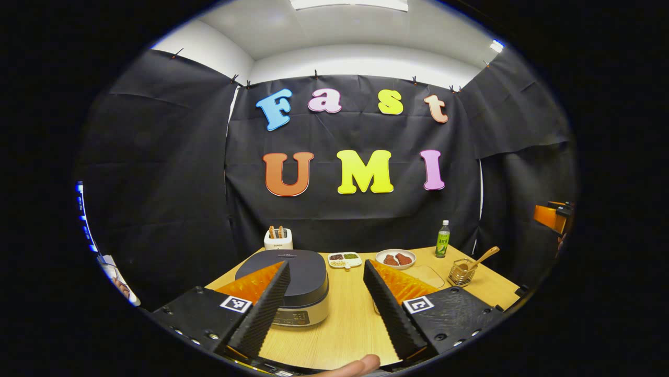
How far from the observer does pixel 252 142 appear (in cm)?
97.2

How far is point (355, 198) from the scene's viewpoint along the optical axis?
3.326 feet

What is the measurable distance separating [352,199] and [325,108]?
704 mm

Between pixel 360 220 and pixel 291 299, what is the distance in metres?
0.801

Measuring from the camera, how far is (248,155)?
96.6 centimetres

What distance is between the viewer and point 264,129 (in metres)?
0.980

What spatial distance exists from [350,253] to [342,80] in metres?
1.309

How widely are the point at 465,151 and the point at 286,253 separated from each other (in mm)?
1332

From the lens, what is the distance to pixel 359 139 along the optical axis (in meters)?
1.014

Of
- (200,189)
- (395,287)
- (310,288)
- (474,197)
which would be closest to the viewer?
(395,287)

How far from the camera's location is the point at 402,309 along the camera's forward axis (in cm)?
6.1

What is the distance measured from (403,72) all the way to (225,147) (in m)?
1.546

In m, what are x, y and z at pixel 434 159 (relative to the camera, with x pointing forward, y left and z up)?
(0.967, -0.673, 0.231)

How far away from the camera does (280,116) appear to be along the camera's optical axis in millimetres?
985

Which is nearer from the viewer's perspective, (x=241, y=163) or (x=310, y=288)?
(x=310, y=288)

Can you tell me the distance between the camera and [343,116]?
3.279ft

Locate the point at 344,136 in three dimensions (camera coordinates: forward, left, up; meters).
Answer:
(1.009, -0.065, 0.387)

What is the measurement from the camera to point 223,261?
2.690 feet

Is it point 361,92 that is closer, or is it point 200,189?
point 200,189

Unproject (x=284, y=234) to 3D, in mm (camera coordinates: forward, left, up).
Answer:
(738, 235, -236)

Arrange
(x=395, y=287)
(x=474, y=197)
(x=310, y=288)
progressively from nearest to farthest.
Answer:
1. (x=395, y=287)
2. (x=310, y=288)
3. (x=474, y=197)

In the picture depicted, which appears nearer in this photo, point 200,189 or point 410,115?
point 200,189

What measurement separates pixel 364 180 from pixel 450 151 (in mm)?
692
